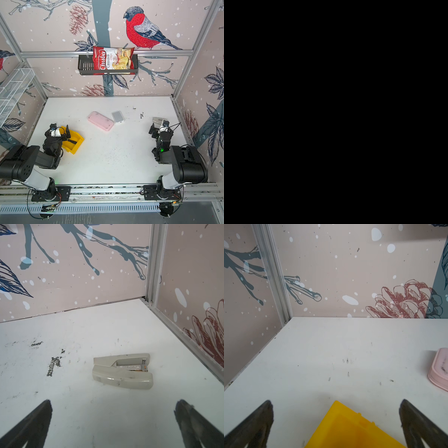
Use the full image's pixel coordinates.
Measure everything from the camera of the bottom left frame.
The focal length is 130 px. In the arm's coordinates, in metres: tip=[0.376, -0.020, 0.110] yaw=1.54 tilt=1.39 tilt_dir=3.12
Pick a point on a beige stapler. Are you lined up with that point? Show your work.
Beige stapler: at (122, 372)
Where the gripper would land if it went straight down: (115, 447)
Error right in the image ≈ 0.012 m
Error up in the image ≈ 0.082 m
Image right, in the arm's axes = (cos(yaw), sin(yaw)) = (cos(1.54), sin(1.54)) = (0.031, 1.000)
Image up, in the arm's axes = (-sin(yaw), cos(yaw)) = (-1.000, 0.031)
Move = error right × image right + error up × image up = 0.012 × (0.031, 1.000) + 0.082 × (-1.000, 0.031) = (-0.082, 0.015) m
Target = tip + move = (0.376, -0.020) + (-0.082, 0.015) = (0.294, -0.005) m
Distance to move = √((-0.082)² + 0.015²) = 0.083 m
Lined up (within 0.02 m)? 0.083 ≥ 0.02, so no
